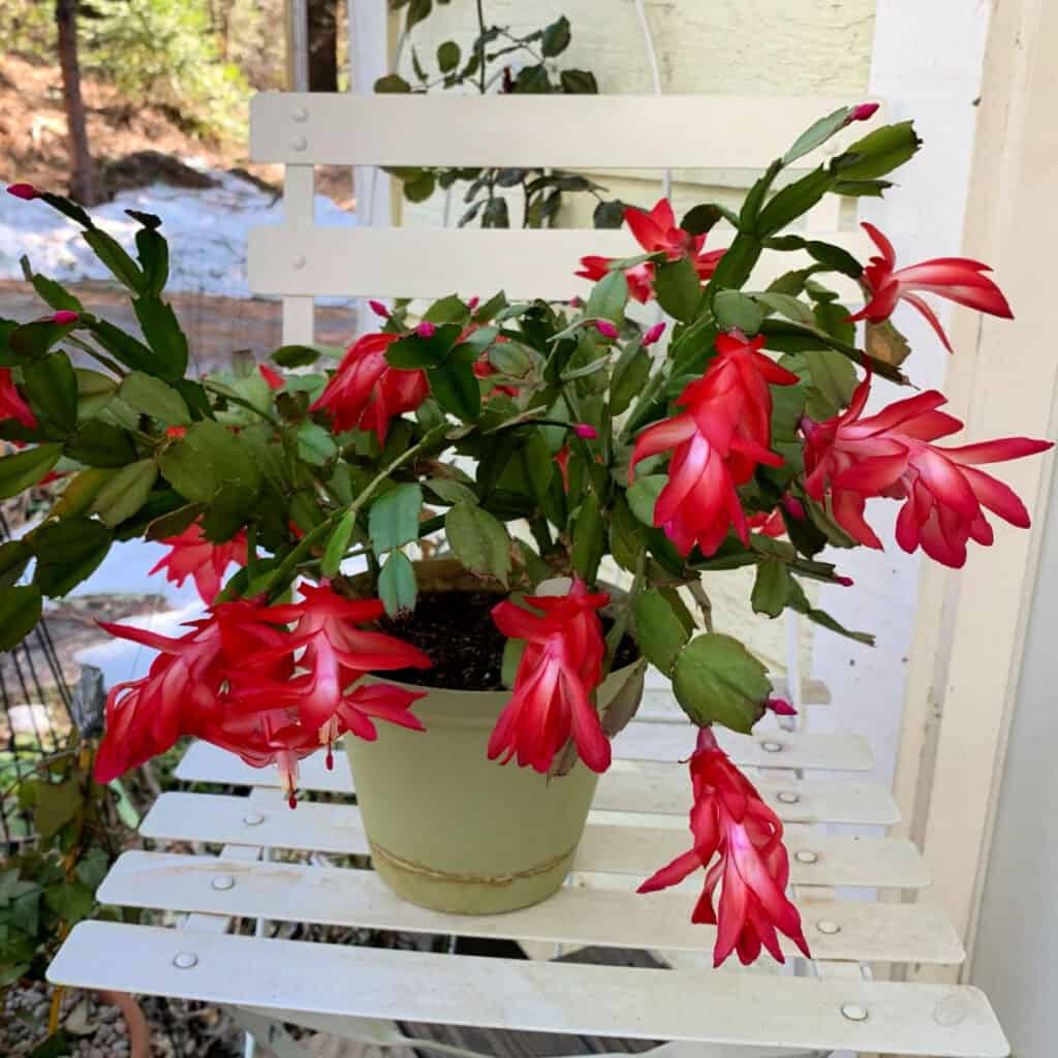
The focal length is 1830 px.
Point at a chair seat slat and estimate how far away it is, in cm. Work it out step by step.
Pixel: (530, 922)
Edge pixels: (104, 883), (956, 940)
Span in the image = sqrt((956 - 104)**2 + (940 - 883)**2) = 854 px
Actual span ~ 41.0 cm
Distance from the camera = focal length * actual span / span in the image = 1830 * 41.0 / 854 = 87.9 cm
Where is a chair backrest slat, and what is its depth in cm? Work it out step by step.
Pixel: (511, 147)
Edge pixels: (253, 231), (858, 134)
Span in the image = sqrt((858 - 253)**2 + (231 - 134)**2) = 613 px
Actual span ~ 40.1 cm
Distance from the camera = focal length * actual span / span in the image = 1830 * 40.1 / 613 = 119.7 cm
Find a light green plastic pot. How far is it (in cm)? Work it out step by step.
Pixel: (467, 801)
Edge pixels: (419, 566), (501, 909)
Span in the image = sqrt((501 - 419)**2 + (909 - 566)**2) = 353 px
Actual span ~ 16.2 cm
Distance from the camera = focal length * actual span / span in the image = 1830 * 16.2 / 353 = 84.0 cm
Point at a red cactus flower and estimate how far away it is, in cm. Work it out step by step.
Pixel: (911, 475)
Edge pixels: (805, 441), (1027, 511)
Span in the image = sqrt((1027 - 805)**2 + (511 - 441)**2) = 233 px
Actual span ~ 9.0 cm
Distance from the camera = focal length * actual span / span in the image = 1830 * 9.0 / 233 = 70.7 cm
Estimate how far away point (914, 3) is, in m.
1.09
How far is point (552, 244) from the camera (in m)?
1.20
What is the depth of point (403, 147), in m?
1.20
